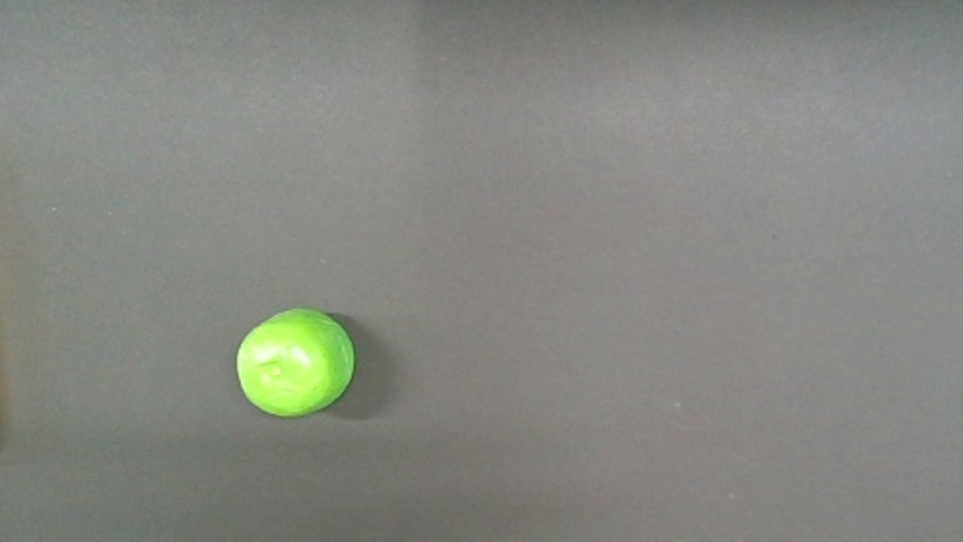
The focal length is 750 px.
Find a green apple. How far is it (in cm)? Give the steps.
Location: (298, 358)
Edge pixels: (242, 389), (348, 336)
Size in pixels = √((348 − 242)² + (389 − 336)²) = 119 px
True size ≈ 8.1 cm
Distance from the camera = focal length × true size / size in pixels = 750 × 8.1 / 119 = 51.1 cm
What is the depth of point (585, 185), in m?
0.55
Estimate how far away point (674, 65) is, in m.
0.54
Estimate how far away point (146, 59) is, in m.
0.54
